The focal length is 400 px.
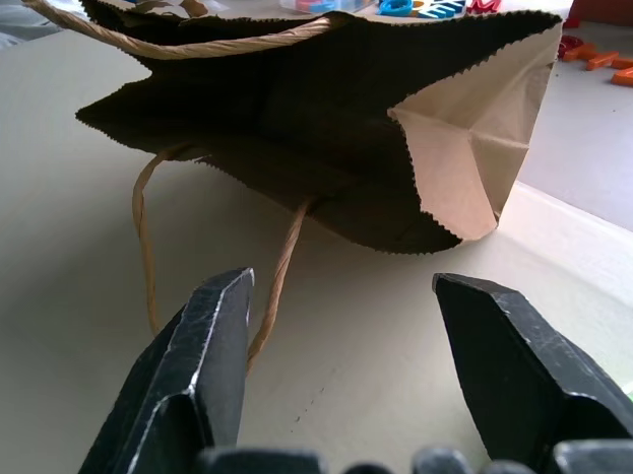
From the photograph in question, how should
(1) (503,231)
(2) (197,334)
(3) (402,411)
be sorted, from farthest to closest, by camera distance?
(1) (503,231) → (3) (402,411) → (2) (197,334)

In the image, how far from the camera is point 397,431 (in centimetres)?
15.0

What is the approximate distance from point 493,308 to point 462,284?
1.3 cm

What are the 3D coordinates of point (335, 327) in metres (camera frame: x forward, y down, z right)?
(0.180, 0.041, 0.009)

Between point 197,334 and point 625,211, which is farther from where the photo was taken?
point 625,211

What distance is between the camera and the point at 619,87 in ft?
1.090

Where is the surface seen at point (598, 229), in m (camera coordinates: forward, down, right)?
(0.216, -0.004, 0.153)

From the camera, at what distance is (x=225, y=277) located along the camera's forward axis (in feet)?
0.284

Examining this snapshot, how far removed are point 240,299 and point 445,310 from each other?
0.165 ft

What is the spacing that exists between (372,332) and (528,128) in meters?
0.115

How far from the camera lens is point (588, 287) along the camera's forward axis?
0.622ft

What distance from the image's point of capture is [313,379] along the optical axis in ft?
0.544

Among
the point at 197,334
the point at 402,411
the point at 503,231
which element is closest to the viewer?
the point at 197,334

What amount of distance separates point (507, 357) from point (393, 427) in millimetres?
97

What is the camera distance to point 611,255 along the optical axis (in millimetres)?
204

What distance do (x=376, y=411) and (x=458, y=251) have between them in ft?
0.309

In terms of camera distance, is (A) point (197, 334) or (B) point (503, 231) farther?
(B) point (503, 231)

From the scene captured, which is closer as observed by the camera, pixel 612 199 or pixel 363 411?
pixel 363 411

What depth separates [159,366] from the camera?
6.2 centimetres

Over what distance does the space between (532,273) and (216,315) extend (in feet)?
0.584

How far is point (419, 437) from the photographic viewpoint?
5.83 inches

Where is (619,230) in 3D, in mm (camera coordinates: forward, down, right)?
(215, -3, 163)

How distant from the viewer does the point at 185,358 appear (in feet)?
0.204
